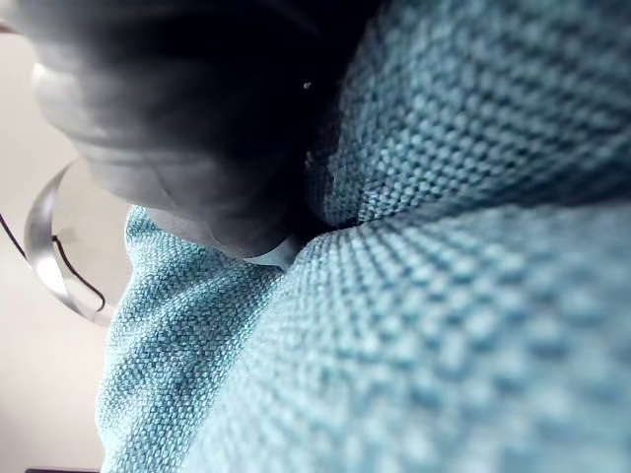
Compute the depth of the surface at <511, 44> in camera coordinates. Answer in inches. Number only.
1.3
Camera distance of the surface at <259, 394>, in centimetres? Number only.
5.6
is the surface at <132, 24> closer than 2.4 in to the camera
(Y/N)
Y.
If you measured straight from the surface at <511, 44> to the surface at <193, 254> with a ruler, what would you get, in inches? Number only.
3.2
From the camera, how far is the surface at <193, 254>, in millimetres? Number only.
86
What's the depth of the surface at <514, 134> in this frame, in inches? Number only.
1.6
